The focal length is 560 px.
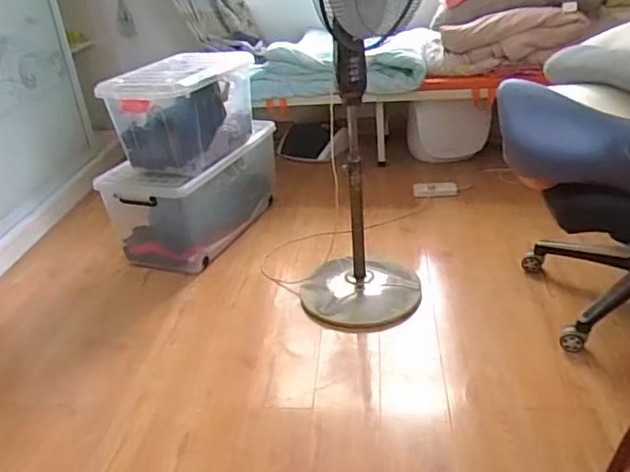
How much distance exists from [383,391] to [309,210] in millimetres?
979

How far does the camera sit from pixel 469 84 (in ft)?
7.713

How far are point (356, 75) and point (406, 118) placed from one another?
4.266 feet

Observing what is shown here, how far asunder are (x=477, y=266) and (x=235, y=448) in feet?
3.367

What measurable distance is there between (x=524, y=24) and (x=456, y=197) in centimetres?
71.0

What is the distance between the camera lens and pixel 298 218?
2.207 meters

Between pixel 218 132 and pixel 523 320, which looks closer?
pixel 523 320

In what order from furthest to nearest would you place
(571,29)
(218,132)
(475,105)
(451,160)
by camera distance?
(451,160) > (475,105) > (571,29) > (218,132)

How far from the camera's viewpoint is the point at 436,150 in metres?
2.552

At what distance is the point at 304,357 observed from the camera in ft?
5.083

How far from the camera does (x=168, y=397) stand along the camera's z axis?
144.7cm

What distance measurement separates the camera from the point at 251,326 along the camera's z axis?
1.660m

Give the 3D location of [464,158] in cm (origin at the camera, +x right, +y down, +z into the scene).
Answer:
(71.5, -37.0, 269.3)

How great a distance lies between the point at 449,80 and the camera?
2329 mm

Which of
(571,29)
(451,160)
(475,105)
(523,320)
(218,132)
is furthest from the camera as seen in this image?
(451,160)

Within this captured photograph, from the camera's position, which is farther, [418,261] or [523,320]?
[418,261]

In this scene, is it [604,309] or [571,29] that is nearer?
[604,309]

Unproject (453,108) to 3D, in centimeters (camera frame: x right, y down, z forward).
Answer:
(59.6, -54.9, 242.7)

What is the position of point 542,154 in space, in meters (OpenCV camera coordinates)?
(0.535, -0.192, 1.331)

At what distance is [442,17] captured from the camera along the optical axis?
231.6 centimetres

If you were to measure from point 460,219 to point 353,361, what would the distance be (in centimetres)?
85.9

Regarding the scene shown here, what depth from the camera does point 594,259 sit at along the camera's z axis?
178.1 centimetres

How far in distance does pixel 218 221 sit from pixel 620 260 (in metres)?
1.338
